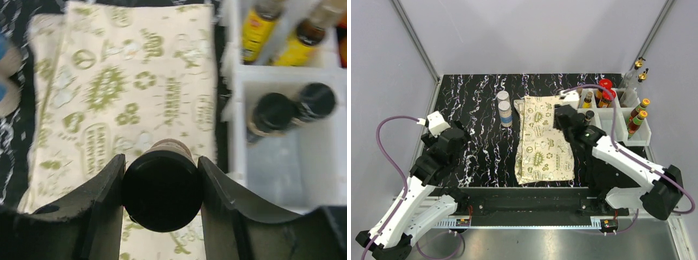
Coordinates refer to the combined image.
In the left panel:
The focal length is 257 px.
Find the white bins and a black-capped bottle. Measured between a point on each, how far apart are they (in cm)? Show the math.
White bins: at (236, 107), depth ≈ 29.7 cm
Black-capped bottle: at (161, 191), depth ≈ 12.6 cm
Offset in the image plane ≈ 10.0 cm
Depth offset = 29.7 - 12.6 = 17.1 cm
Total distance = √(offset in the image plane² + depth offset²) = √(10.0² + 17.1²) = 19.8 cm
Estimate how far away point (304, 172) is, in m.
0.34
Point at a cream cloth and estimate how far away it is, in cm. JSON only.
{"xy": [138, 75], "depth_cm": 35.9}
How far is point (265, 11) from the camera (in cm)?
28.7
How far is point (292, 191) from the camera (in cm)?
34.6
